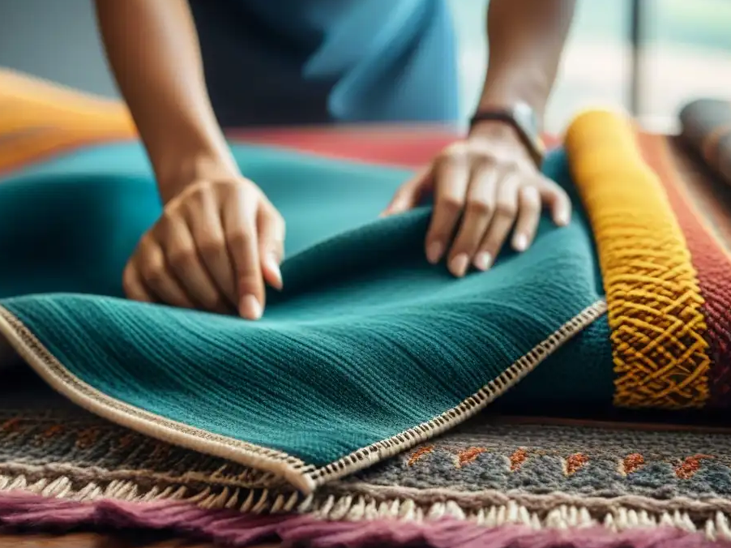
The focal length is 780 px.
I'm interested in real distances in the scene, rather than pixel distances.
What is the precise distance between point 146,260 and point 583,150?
0.38m

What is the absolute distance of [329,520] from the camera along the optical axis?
32 centimetres

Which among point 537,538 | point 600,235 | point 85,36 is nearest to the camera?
point 537,538

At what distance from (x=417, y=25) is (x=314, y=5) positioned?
0.63 feet

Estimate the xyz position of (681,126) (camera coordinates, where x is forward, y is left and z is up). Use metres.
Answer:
(0.82, -0.33, 0.15)

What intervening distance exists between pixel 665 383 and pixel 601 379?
0.03 meters

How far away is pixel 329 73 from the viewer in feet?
3.46

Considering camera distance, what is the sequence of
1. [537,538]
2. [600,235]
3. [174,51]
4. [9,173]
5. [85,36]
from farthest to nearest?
[85,36]
[9,173]
[174,51]
[600,235]
[537,538]

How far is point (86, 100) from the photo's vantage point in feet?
4.98

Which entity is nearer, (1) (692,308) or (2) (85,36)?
(1) (692,308)

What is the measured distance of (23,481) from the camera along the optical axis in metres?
0.36

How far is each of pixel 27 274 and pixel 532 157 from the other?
1.39 ft

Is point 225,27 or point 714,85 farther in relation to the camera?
point 714,85

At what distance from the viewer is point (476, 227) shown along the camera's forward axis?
524 mm

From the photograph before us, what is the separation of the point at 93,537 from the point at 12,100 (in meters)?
0.98

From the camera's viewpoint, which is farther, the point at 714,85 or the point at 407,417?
the point at 714,85

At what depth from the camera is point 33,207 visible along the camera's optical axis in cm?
65

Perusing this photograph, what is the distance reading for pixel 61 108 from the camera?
1.21 meters

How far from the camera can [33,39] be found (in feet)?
6.60

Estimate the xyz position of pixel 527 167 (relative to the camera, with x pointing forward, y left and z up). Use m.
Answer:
(0.61, -0.13, 0.08)

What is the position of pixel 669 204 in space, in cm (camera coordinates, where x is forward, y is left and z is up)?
(54, -21, 5)

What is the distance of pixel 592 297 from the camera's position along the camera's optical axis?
1.42 ft

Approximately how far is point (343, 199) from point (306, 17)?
1.33 feet
